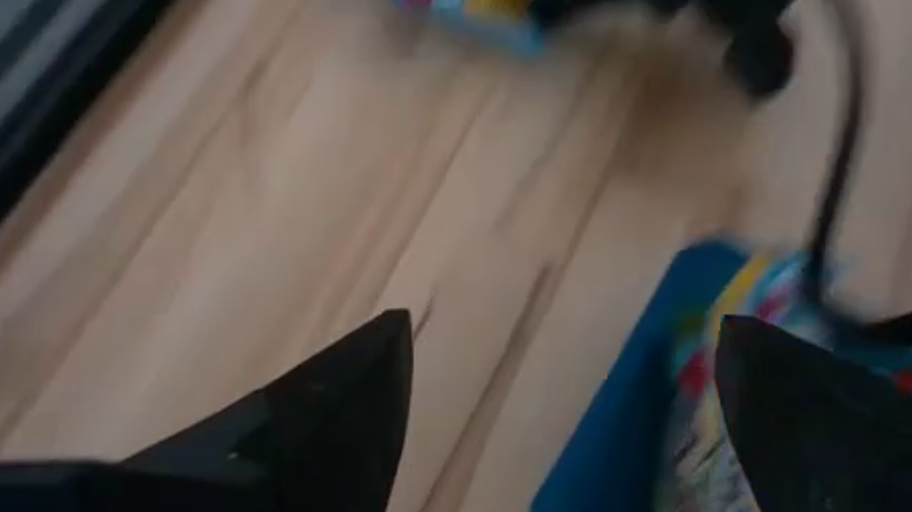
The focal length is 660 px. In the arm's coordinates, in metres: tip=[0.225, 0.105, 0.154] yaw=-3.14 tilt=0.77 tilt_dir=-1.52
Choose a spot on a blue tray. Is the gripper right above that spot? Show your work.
Blue tray: at (602, 438)
Where the gripper would land: (560, 449)
Offset right in the image: about 0.017 m
Offset up in the image: about 0.004 m
Image right, in the arm's axes = (cos(yaw), sin(yaw)) = (cos(-3.14), sin(-3.14)) = (-1.000, -0.002)
Image up, in the arm's axes = (-sin(yaw), cos(yaw)) = (0.002, -1.000)
Move = offset right * image right + offset up * image up = 0.017 * (-1.000, -0.002) + 0.004 * (0.002, -1.000) = (-0.017, -0.004) m
Goal = tip + move = (0.225, 0.105) + (-0.017, -0.004) = (0.208, 0.101) m
Length of the move = sqrt((-0.017)^2 + (-0.004)^2) = 0.017 m
Lined up (within 0.02 m)? 0.017 < 0.02, so yes
